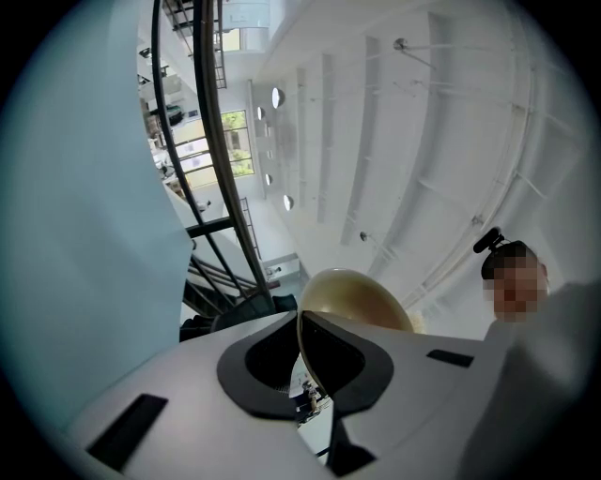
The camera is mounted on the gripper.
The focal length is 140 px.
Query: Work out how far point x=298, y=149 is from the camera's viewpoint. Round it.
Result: 4.93 metres
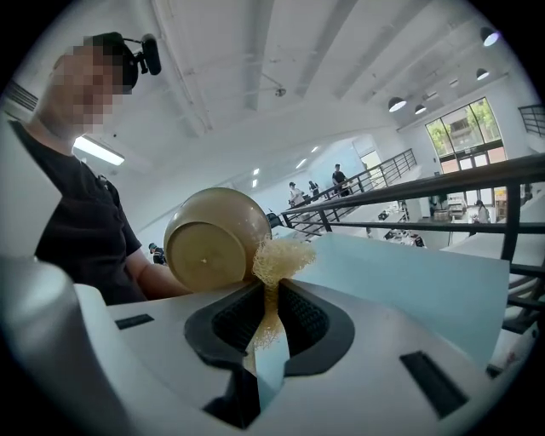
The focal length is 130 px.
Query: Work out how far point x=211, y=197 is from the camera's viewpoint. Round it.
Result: 0.10 metres
